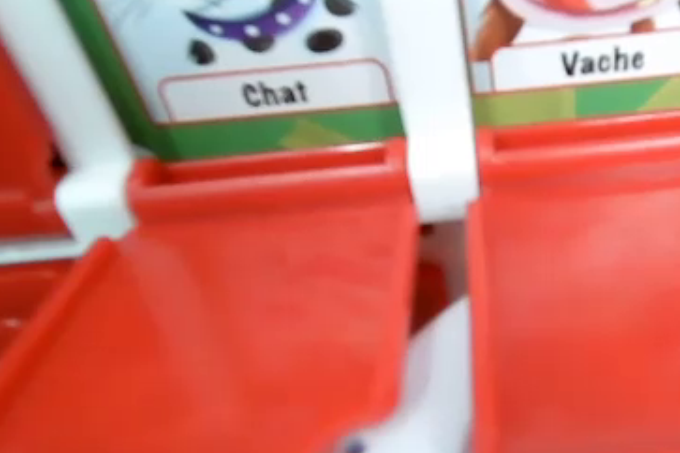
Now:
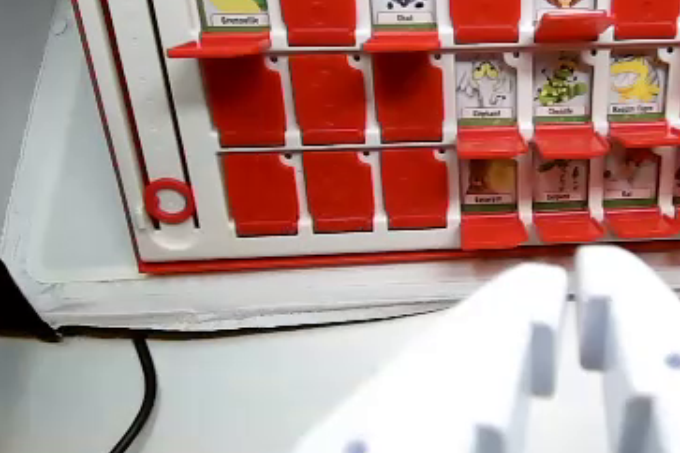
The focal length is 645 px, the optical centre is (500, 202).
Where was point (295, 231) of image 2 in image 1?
out of view
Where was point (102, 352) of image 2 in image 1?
out of view
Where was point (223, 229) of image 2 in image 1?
out of view
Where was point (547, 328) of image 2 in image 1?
moved
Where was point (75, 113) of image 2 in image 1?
out of view
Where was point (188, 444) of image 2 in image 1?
out of view
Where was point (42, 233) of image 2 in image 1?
out of view
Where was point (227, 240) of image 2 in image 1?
out of view
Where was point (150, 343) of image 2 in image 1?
out of view
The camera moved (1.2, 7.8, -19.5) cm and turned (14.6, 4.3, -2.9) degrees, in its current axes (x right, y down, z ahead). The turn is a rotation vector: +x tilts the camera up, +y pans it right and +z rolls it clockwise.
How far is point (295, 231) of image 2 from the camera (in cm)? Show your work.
Match in image 1: out of view, so can't triangulate
Estimated depth ≈ 27.9 cm
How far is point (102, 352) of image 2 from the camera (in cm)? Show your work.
Match in image 1: out of view, so can't triangulate
Estimated depth ≈ 28.3 cm
